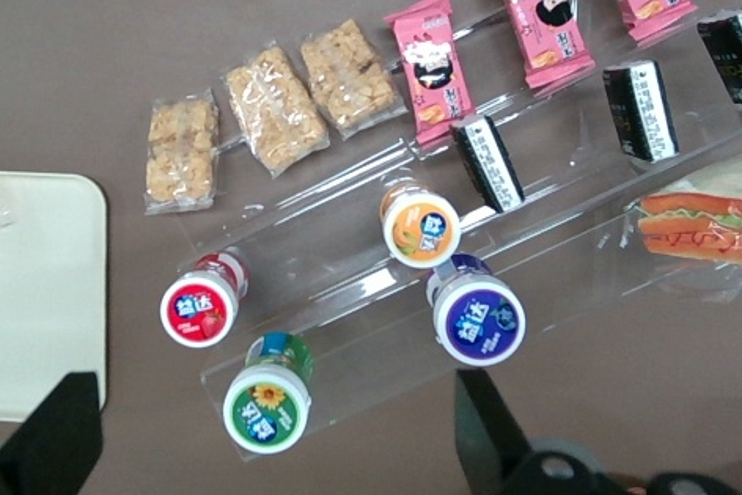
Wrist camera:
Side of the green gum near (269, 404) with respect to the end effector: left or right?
Easy: left.
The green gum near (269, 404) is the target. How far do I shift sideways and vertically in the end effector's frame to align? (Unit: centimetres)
Move the gripper 2.5 centimetres left and 12.7 centimetres down.
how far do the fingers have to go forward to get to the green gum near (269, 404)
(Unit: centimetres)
That'd be 21.7 centimetres.
